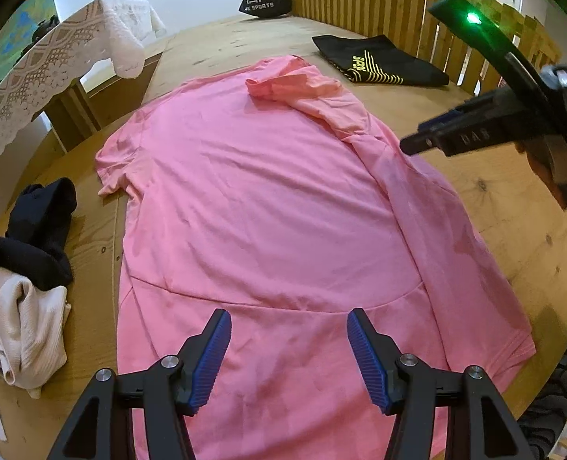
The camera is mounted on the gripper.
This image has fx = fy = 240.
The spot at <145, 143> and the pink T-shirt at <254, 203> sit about 0.20 m from each other.
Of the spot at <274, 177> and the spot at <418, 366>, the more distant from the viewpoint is the spot at <274, 177>.
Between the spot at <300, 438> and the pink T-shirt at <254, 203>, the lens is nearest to the spot at <300, 438>.
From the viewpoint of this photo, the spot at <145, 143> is 0.27 m away.
